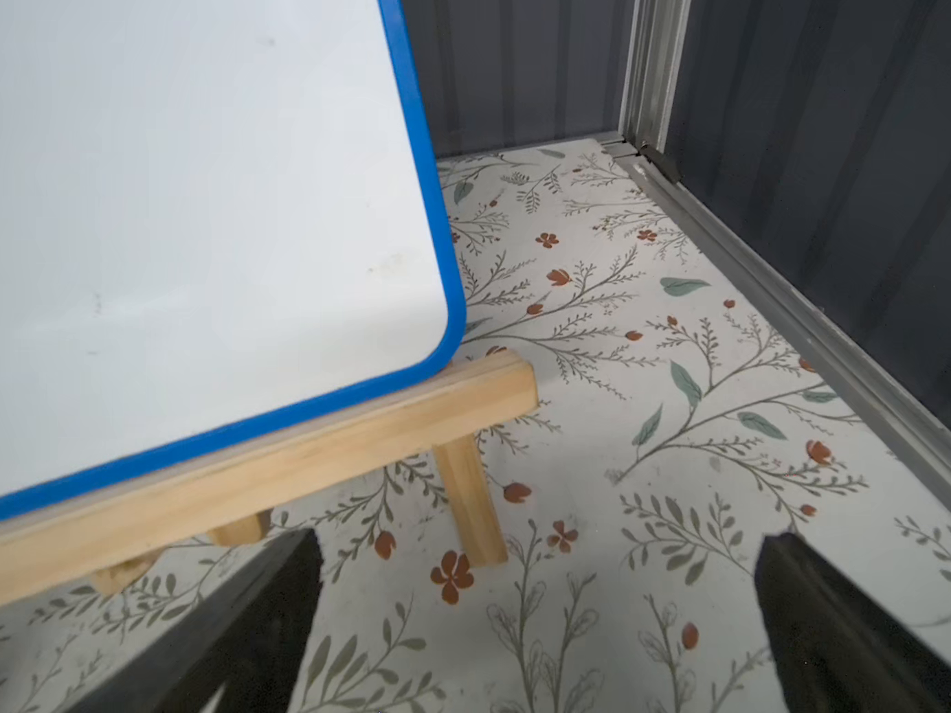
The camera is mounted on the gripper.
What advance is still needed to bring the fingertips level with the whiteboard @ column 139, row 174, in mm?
44 mm

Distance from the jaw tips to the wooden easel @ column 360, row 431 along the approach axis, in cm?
3.4 cm

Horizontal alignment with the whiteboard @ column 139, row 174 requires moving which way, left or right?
Left

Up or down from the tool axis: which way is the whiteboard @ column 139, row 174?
Up

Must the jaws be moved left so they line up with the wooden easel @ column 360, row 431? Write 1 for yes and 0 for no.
1

